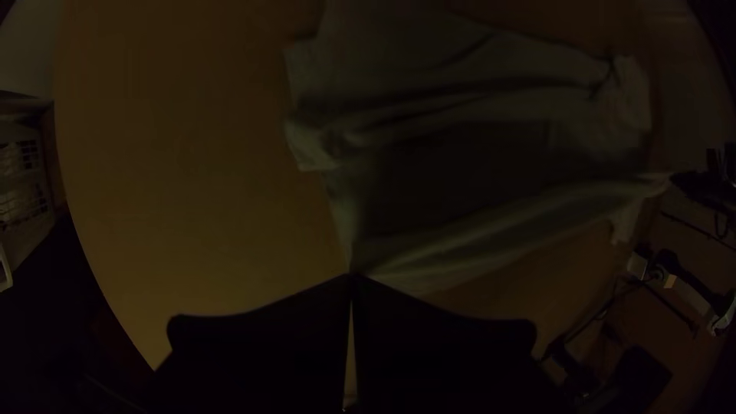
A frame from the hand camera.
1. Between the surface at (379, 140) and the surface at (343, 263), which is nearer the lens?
surface at (379, 140)
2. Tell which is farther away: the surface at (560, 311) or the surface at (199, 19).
surface at (560, 311)
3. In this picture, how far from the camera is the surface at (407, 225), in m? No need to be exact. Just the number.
0.19
